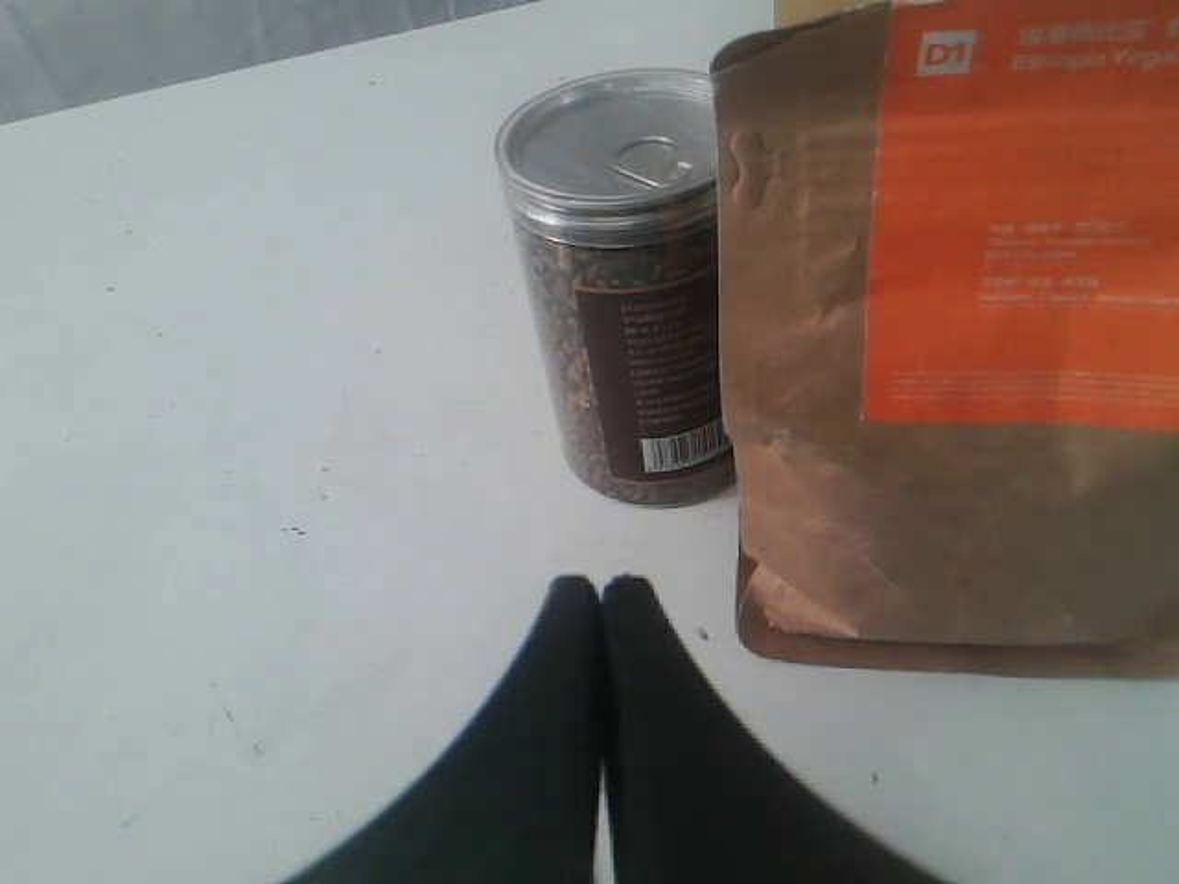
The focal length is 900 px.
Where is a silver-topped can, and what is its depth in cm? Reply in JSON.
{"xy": [618, 277], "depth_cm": 23.8}
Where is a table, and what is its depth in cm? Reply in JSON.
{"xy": [221, 461], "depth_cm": 35.7}
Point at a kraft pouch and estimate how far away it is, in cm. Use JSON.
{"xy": [957, 367], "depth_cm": 19.3}
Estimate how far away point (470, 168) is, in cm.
51.3
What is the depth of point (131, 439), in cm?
37.3
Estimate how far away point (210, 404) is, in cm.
38.4
